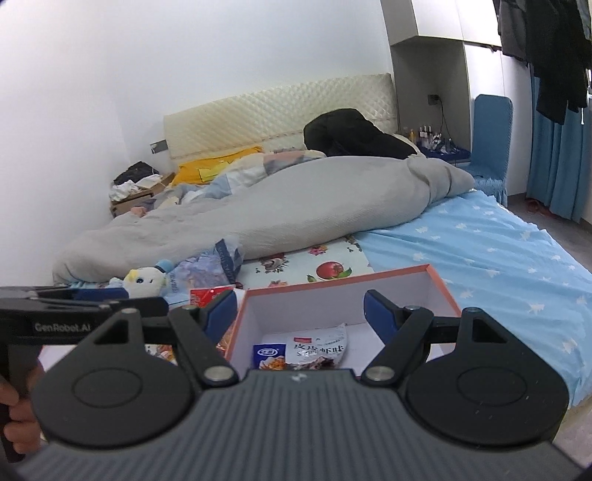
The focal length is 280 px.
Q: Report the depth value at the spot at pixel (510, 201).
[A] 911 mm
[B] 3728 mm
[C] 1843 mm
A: C
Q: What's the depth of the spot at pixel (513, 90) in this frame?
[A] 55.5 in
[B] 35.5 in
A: A
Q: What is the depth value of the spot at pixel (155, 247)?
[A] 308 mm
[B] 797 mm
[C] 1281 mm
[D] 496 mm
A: B
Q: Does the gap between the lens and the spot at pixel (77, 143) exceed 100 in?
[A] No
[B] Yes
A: A
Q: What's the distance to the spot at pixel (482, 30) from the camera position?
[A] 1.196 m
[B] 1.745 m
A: A
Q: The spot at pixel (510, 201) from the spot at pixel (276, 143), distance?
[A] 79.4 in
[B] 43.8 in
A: A
